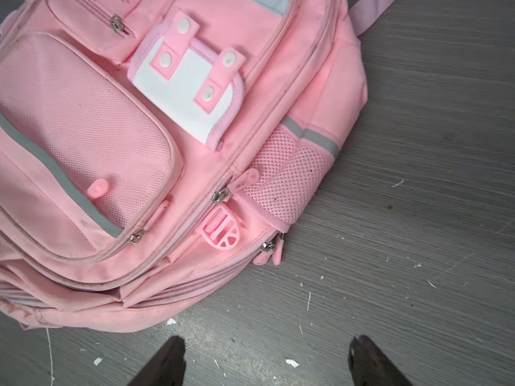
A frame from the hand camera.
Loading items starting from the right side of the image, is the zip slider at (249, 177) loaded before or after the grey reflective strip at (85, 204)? before
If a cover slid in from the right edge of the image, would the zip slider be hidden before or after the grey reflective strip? before
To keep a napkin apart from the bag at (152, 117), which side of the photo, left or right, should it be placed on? right
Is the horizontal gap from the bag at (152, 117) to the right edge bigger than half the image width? yes
